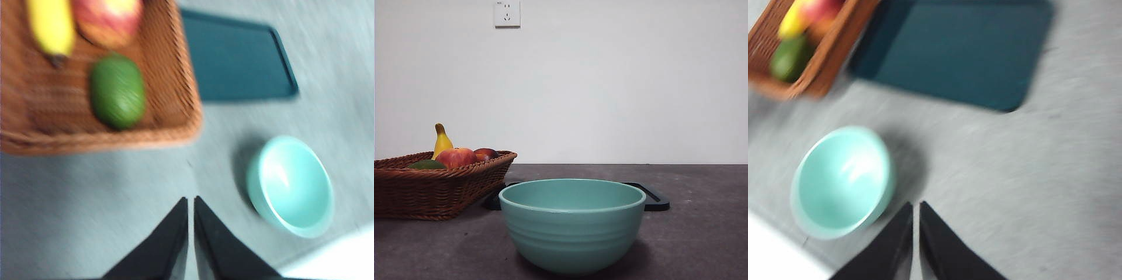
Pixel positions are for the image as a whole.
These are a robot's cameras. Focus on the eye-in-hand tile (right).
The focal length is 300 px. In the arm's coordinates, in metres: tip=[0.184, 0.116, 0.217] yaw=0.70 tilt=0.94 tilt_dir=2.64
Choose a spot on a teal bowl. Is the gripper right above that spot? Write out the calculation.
Teal bowl: at (842, 181)
Spot straight below the gripper: (1007, 261)
Error right in the picture ~ -0.187 m
Error up in the picture ~ 0.099 m
Picture right, in the arm's axes = (cos(yaw), sin(yaw)) = (cos(0.70), sin(0.70)) = (0.765, 0.644)
Picture up, in the arm's axes = (-sin(yaw), cos(yaw)) = (-0.644, 0.765)
Move = error right * picture right + error up * picture up = -0.187 * (0.765, 0.644) + 0.099 * (-0.644, 0.765) = (-0.207, -0.045) m
Target = tip + move = (0.184, 0.116) + (-0.207, -0.045) = (-0.023, 0.071) m
Distance to move = sqrt((-0.207)**2 + (-0.045)**2) = 0.212 m
Lined up (within 0.02 m)? 0.212 >= 0.02, so no
